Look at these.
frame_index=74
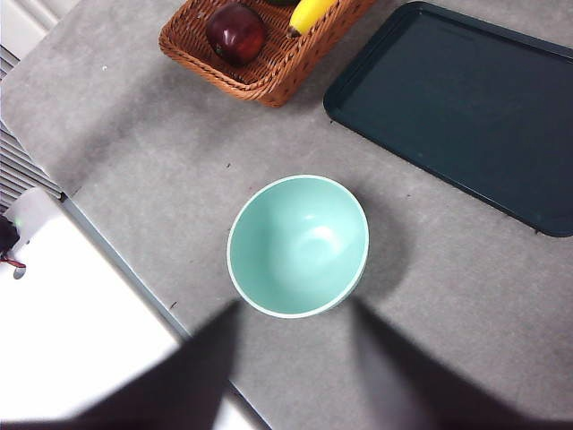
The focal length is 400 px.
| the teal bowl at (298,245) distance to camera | 381mm |
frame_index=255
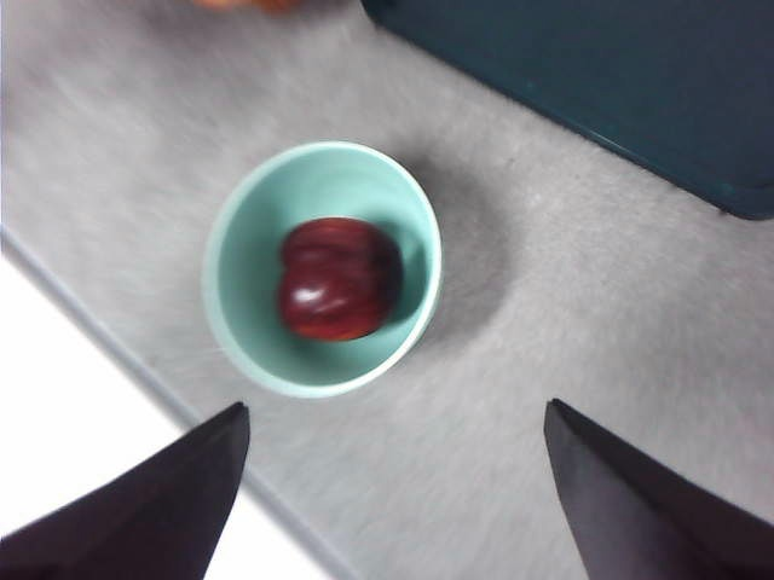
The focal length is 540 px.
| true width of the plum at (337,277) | 57mm |
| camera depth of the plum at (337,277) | 257mm |
